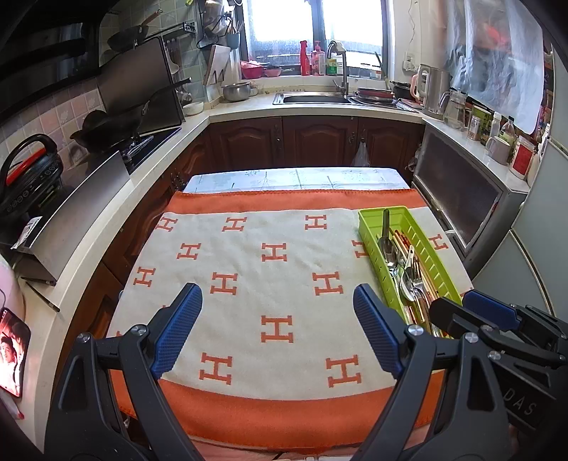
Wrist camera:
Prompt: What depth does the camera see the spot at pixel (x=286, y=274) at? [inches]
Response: 14.4 inches

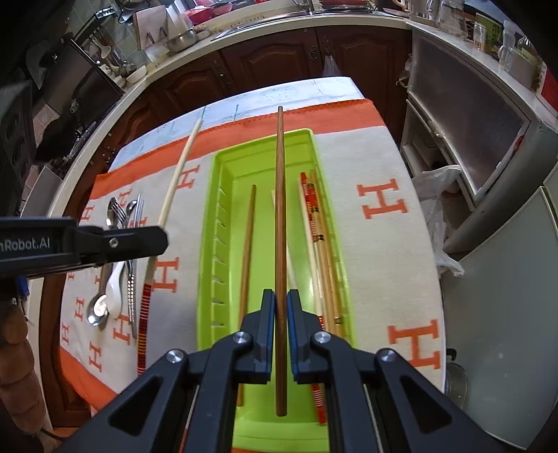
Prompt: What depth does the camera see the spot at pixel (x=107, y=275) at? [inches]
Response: 10.0 inches

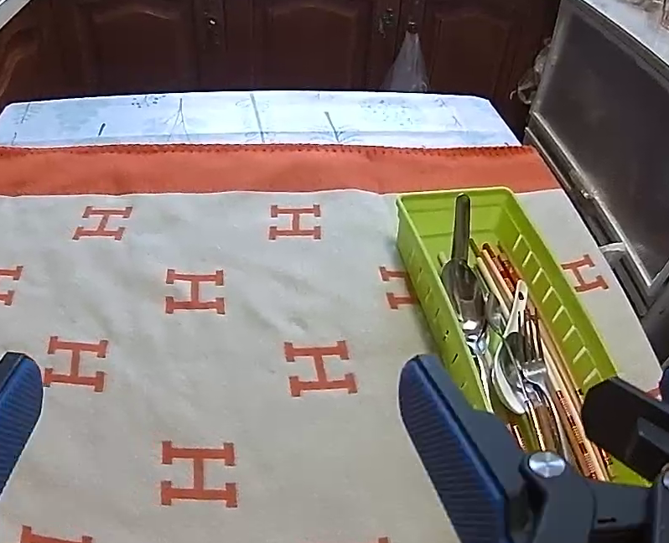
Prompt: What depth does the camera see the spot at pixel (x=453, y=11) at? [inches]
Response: 38.7 inches

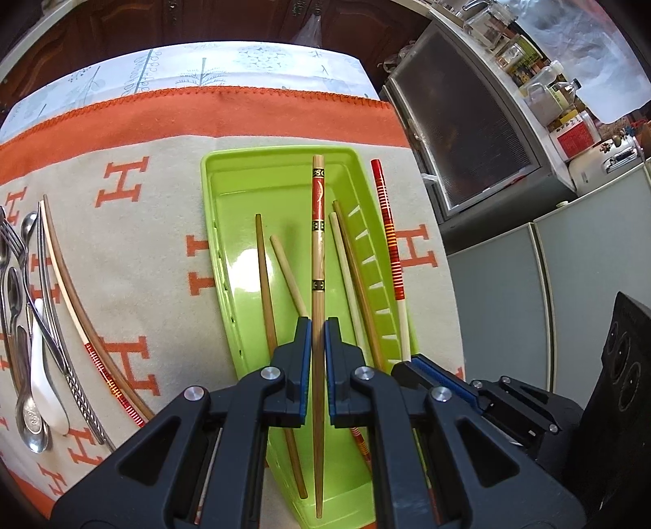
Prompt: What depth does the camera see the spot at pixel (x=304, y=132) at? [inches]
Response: 9.1 inches

